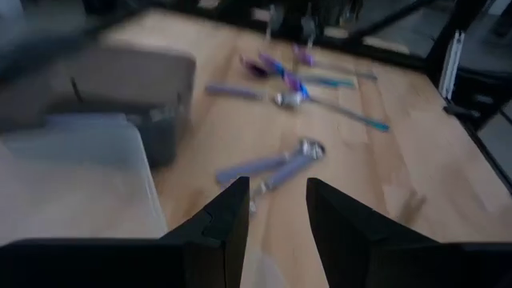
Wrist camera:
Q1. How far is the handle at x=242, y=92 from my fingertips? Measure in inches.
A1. 13.7 inches.

